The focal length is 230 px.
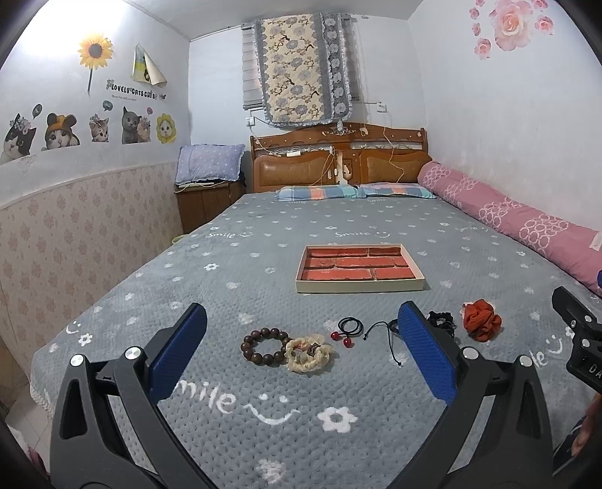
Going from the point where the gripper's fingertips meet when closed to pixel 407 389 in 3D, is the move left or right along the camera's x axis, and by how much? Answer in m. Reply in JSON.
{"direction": "right", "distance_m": 0.163}

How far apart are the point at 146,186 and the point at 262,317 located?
5.682ft

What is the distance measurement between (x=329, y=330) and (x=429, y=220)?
94.5 cm

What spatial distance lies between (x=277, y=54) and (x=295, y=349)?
8.237 feet

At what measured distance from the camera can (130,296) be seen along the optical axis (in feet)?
1.751

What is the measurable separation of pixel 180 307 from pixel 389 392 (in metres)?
0.493

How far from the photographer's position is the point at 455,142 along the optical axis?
1486 millimetres

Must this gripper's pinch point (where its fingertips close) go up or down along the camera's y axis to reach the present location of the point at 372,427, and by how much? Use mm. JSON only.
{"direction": "down", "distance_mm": 215}

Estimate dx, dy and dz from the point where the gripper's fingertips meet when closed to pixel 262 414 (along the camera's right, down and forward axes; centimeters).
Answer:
(-5.3, 20.8, 12.3)

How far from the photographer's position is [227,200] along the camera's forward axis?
199.7 centimetres

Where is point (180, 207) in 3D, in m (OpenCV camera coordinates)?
(-1.194, -0.317, 2.066)

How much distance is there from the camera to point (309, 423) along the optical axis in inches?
9.46

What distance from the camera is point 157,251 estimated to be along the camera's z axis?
5.677ft

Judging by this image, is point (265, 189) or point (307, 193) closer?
point (307, 193)

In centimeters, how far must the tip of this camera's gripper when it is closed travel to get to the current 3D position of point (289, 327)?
35.4

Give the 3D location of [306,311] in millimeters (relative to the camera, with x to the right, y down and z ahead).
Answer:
(13, 160, 504)

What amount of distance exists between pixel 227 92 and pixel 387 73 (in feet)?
5.572

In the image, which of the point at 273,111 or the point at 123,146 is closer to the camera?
the point at 123,146

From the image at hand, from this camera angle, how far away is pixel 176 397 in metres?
0.261

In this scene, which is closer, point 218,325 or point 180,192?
point 218,325

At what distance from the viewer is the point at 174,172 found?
1976 millimetres

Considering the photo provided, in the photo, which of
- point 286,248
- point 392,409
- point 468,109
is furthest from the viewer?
point 468,109

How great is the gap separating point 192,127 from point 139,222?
1309 mm

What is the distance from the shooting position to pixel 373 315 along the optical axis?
18.41 inches

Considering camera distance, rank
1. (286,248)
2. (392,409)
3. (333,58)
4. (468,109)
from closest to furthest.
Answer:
(392,409), (286,248), (468,109), (333,58)

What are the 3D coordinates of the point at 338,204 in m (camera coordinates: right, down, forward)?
(0.255, -0.240, 1.551)

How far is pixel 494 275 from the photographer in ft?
1.721
